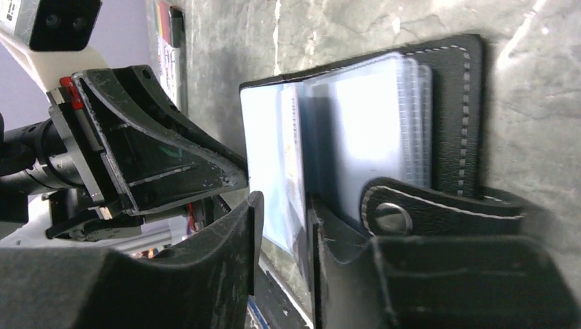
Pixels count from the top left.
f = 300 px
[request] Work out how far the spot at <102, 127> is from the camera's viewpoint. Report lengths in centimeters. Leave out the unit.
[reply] 19.0
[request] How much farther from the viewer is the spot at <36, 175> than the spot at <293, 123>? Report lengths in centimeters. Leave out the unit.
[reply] 7.6
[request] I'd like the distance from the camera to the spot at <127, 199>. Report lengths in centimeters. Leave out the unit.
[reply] 20.6
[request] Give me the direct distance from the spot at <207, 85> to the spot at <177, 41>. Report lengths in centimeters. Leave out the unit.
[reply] 8.8
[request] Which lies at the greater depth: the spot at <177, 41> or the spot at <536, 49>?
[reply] spot at <177, 41>
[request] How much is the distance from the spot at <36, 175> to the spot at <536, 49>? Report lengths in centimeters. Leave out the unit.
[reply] 29.4
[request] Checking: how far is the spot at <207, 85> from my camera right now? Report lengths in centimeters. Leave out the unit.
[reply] 29.3
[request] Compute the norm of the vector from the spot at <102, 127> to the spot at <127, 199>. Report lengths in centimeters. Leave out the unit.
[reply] 5.1
